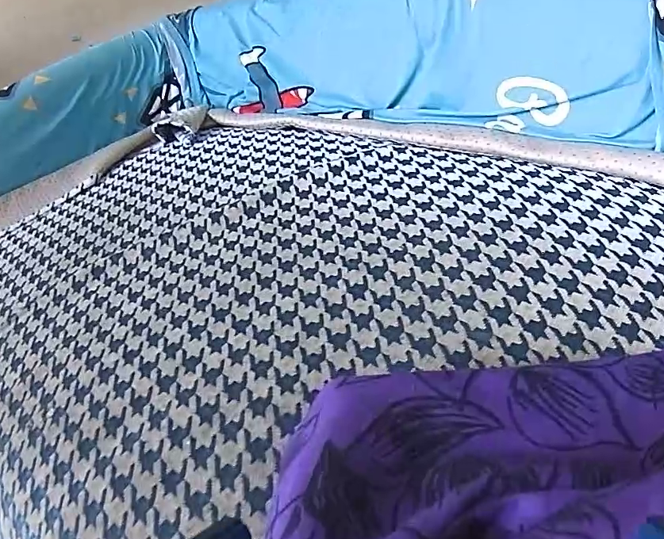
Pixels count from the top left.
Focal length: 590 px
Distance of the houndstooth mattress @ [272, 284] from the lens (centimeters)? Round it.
It's roughly 43 centimeters from the lens.
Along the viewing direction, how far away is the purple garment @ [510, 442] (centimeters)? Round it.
The camera is 25 centimeters from the purple garment @ [510, 442].
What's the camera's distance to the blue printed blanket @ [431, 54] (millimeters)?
Its depth is about 595 millimeters.
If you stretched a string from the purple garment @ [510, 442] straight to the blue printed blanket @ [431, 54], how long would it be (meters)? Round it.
~0.47 meters
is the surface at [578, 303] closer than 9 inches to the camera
No.
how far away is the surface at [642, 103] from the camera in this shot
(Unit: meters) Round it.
About 0.45 meters from the camera.
